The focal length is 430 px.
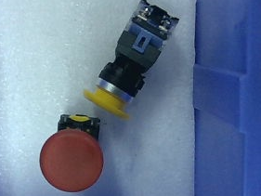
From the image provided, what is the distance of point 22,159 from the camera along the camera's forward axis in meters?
0.324

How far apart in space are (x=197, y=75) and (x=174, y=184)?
87 mm

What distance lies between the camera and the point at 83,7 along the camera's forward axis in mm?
317

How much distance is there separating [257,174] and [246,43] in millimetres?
68

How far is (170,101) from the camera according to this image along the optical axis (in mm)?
330

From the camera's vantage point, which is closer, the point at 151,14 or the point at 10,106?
the point at 151,14

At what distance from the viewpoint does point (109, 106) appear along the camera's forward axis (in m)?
0.287

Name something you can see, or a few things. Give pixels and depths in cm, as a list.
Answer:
- yellow-capped button (109, 99): 29.0 cm
- red-capped button (72, 162): 25.1 cm

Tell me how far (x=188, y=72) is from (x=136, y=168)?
0.083 metres

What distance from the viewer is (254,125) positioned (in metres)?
0.226

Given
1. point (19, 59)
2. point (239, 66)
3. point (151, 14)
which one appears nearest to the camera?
point (239, 66)

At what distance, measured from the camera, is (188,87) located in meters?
0.330

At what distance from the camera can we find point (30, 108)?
320mm

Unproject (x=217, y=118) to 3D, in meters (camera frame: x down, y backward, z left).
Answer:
(0.013, -0.274, -0.054)

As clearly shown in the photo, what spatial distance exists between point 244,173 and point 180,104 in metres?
0.110

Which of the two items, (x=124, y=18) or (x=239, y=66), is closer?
(x=239, y=66)

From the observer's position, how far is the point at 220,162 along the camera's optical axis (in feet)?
0.886

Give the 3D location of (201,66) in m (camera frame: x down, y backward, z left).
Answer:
(-0.022, -0.309, -0.049)
